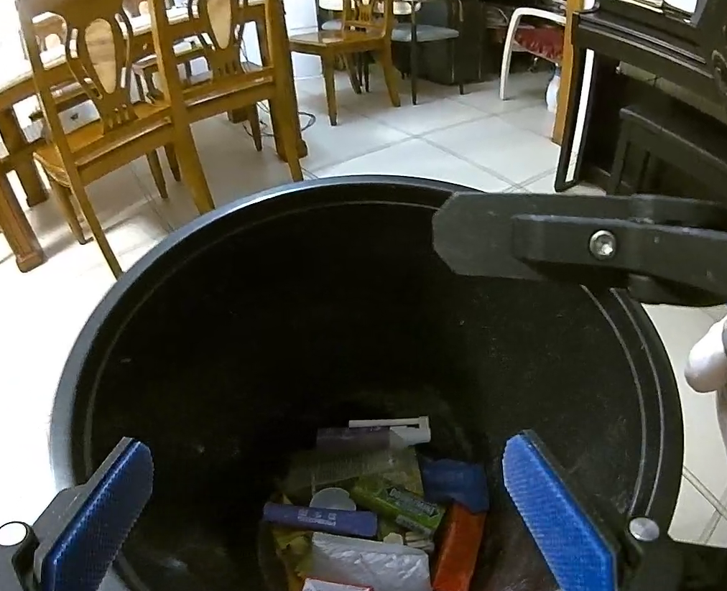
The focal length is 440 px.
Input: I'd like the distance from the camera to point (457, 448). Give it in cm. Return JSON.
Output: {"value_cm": 37}
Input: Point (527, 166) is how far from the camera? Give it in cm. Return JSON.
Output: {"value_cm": 191}
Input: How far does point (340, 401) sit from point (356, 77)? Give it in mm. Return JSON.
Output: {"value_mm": 2730}
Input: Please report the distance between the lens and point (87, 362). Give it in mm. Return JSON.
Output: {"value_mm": 181}
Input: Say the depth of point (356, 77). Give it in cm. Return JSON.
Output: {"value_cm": 265}
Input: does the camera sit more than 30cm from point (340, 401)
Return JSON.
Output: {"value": true}
